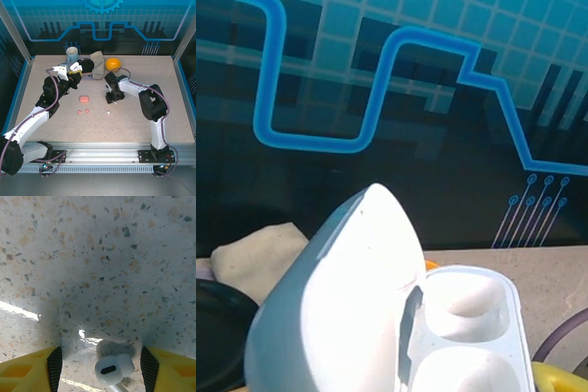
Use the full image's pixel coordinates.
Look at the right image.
Looking at the point at (208, 165) and the open white charging case @ (428, 379), the one further back is the point at (208, 165).
In the real scene, the point at (502, 147) and the open white charging case @ (428, 379) are separated by 603 mm, point to point.
distance from the point at (265, 49) to the point at (385, 72) is roughly 125 mm
In this image, the depth of the point at (270, 57) is roughly 470 mm.
Between the point at (502, 147) and the point at (356, 292), the object deeper in the scene is the point at (502, 147).
From where the picture was taken, the point at (265, 49) is about 465 mm away.
In the depth comparison of the point at (364, 362) and the point at (385, 72), the closer one is the point at (364, 362).
